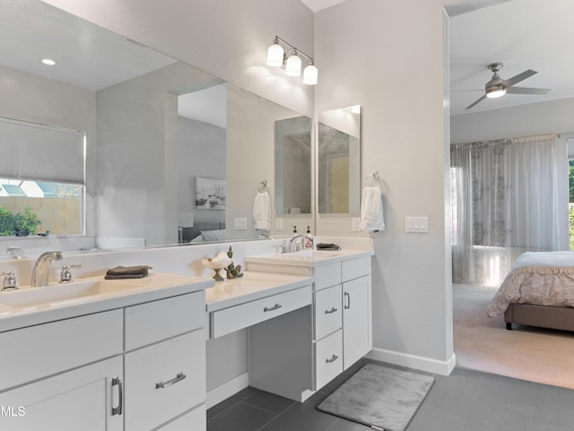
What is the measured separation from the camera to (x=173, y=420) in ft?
4.13

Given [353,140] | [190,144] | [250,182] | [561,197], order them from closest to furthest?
1. [190,144]
2. [250,182]
3. [353,140]
4. [561,197]

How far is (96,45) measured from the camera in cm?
159

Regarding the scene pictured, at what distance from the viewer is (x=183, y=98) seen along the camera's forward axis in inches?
79.0

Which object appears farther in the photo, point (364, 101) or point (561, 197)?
point (561, 197)

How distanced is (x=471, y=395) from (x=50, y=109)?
277 cm

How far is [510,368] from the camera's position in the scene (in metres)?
2.74

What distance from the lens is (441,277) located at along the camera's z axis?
264cm

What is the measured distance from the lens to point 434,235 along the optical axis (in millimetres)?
2676

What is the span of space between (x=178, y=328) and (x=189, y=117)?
125cm

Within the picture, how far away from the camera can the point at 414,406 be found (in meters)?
2.16

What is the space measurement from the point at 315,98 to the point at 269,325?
1.99 metres

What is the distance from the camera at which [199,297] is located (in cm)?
137

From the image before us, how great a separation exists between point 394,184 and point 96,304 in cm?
232

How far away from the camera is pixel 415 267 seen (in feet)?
9.05

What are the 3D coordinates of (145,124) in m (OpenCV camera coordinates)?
(-0.71, -0.45, 1.81)

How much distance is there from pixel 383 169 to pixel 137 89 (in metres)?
1.88

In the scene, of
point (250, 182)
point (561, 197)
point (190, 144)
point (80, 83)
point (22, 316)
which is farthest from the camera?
point (561, 197)

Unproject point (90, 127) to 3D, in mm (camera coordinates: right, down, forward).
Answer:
(-878, -392, 1603)

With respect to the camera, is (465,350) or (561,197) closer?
(465,350)

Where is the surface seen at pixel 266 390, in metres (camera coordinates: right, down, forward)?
(-0.13, 1.11, 2.32)

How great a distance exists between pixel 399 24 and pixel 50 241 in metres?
2.77

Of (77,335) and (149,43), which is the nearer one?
(77,335)
